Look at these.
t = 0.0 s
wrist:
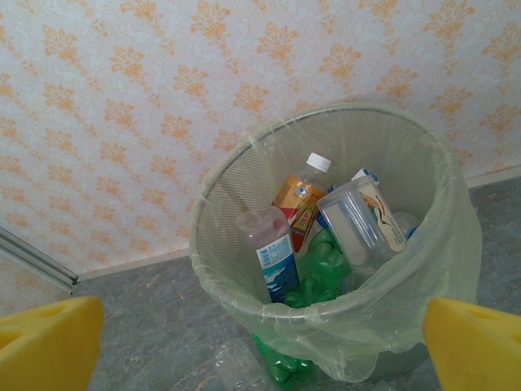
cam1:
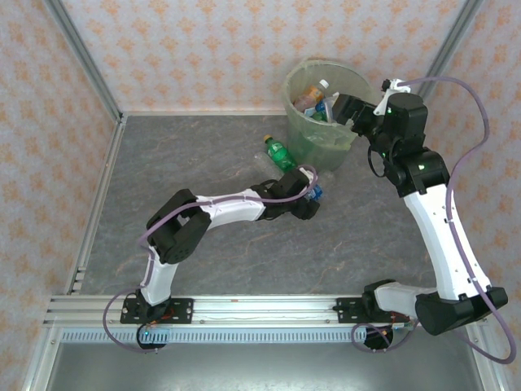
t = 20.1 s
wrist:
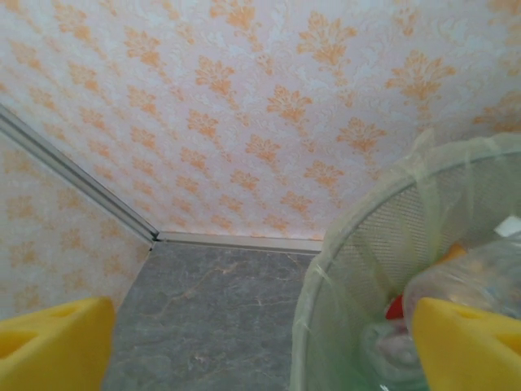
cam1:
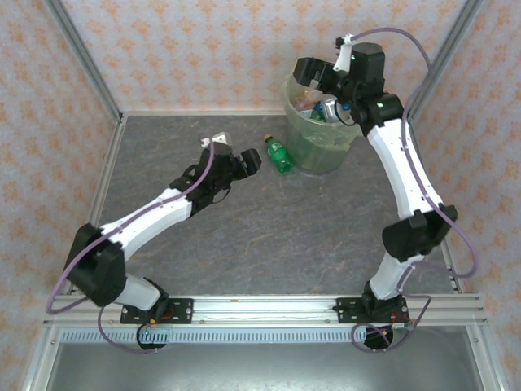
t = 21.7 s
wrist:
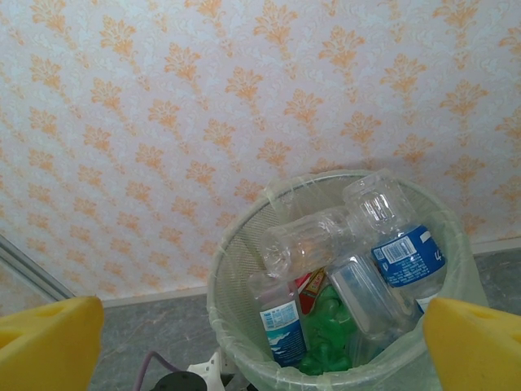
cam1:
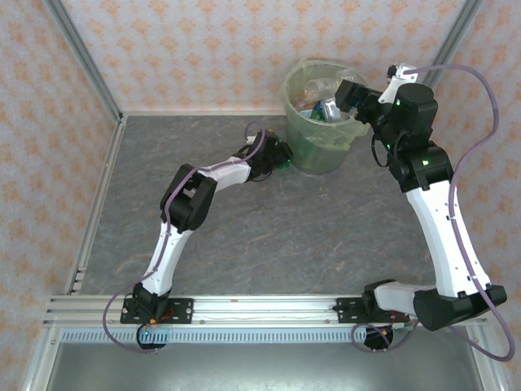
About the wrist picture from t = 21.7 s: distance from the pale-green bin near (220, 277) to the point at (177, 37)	12.9 inches
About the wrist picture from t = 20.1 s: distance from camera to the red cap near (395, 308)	10.8 inches
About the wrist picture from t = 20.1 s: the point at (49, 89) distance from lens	20.3 inches
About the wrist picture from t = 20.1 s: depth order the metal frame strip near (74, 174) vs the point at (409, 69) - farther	The metal frame strip near (74, 174)
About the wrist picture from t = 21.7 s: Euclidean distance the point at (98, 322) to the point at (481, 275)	24.4 inches
